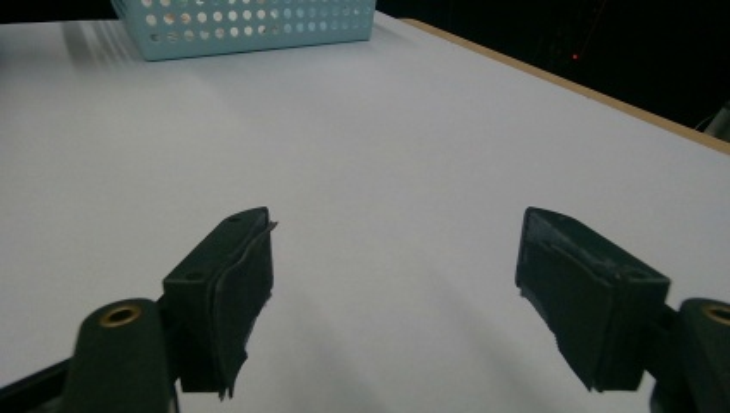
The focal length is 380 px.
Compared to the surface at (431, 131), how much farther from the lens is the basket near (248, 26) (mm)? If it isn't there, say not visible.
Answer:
78
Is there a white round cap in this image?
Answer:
no
